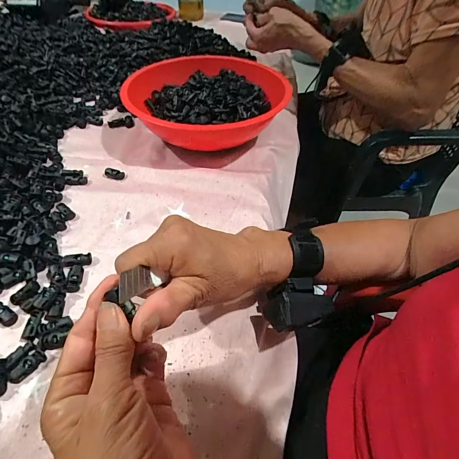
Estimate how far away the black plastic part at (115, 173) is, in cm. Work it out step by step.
Edge pixels: (104, 172), (125, 177)
True span ≈ 3.1 cm
Span in pixels = √((125 − 104)² + (177 − 172)²) = 22 px
Focal length ≈ 320 px
Depth = focal length × true span / span in pixels = 320 × 3.1 / 22 = 45.1 cm
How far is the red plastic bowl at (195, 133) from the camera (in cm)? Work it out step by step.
Edge pixels: (120, 98), (291, 98)
True span ≈ 27.7 cm
Span in pixels = 291 − 120 = 171 px
Depth = focal length × true span / span in pixels = 320 × 27.7 / 171 = 51.8 cm
